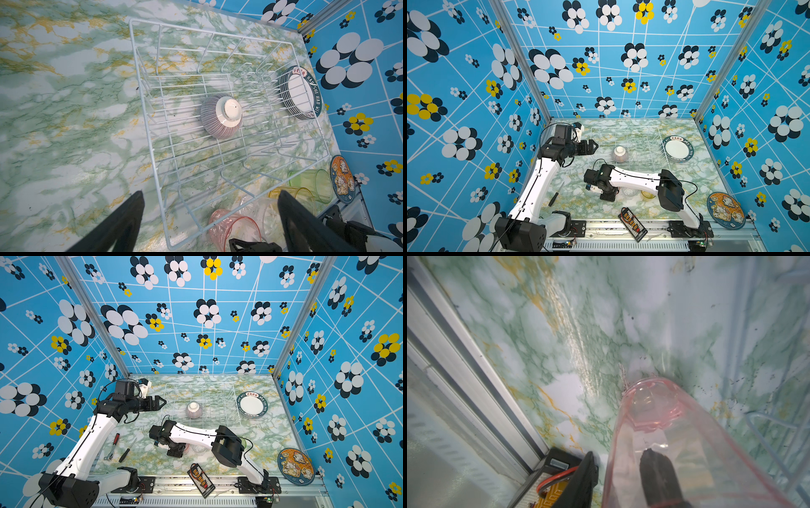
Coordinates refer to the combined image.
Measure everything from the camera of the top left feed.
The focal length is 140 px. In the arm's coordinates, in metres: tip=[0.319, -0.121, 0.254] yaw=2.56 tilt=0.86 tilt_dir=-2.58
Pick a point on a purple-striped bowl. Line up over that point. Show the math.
Purple-striped bowl: pixel (222, 115)
Where the gripper would land: (159, 174)
Offset right in the picture ≈ 0.113 m
Offset up in the picture ≈ 0.116 m
Picture right, in the arm's axes = (cos(yaw), sin(yaw)) = (cos(2.56), sin(2.56)) = (-0.836, 0.549)
Picture up, in the arm's axes = (-sin(yaw), cos(yaw)) = (-0.549, -0.836)
Move = offset right × picture right + offset up × picture up = 0.113 × (-0.836, 0.549) + 0.116 × (-0.549, -0.836) = (-0.158, -0.035) m
Goal = tip + move = (0.319, -0.121) + (-0.158, -0.035) = (0.161, -0.156) m
Distance to move = √((-0.158)² + (-0.035)²) = 0.162 m
Lined up already (within 0.02 m)? 0.162 ≥ 0.02, so no
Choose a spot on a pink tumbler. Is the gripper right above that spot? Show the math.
Pink tumbler: pixel (227, 224)
Where the gripper would land: (159, 174)
Offset right in the picture ≈ 0.117 m
Offset up in the picture ≈ -0.082 m
Picture right, in the arm's axes = (cos(yaw), sin(yaw)) = (cos(2.56), sin(2.56)) = (-0.836, 0.549)
Picture up, in the arm's axes = (-sin(yaw), cos(yaw)) = (-0.549, -0.836)
Move = offset right × picture right + offset up × picture up = 0.117 × (-0.836, 0.549) + (-0.082) × (-0.549, -0.836) = (-0.053, 0.133) m
Goal = tip + move = (0.319, -0.121) + (-0.053, 0.133) = (0.266, 0.012) m
Distance to move = √((-0.053)² + 0.133²) = 0.143 m
Lined up (within 0.02 m)? 0.143 ≥ 0.02, so no
